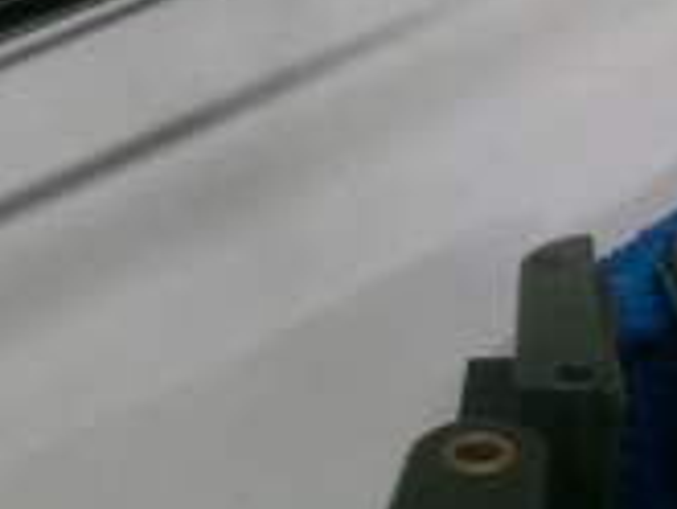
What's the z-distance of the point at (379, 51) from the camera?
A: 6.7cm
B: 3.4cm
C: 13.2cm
C

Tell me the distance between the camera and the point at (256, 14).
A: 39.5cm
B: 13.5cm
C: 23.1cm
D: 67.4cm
B

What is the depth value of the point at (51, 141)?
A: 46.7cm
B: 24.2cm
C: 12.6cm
C

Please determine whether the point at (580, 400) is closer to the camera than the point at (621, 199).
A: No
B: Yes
B

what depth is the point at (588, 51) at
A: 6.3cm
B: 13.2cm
B

